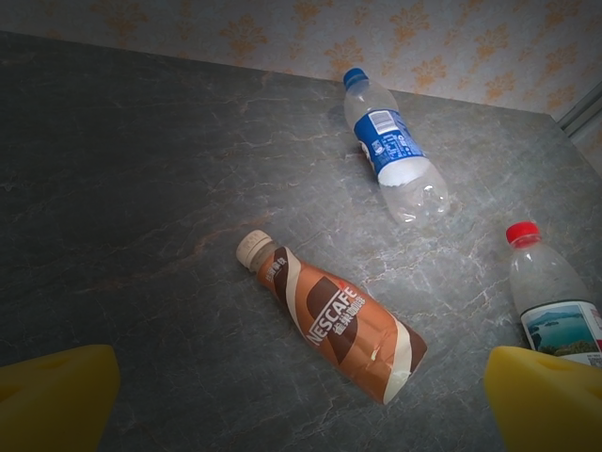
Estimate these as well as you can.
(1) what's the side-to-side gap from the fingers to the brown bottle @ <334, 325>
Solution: right by 2.4 cm
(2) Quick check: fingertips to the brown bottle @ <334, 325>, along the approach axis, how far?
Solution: 13.7 cm
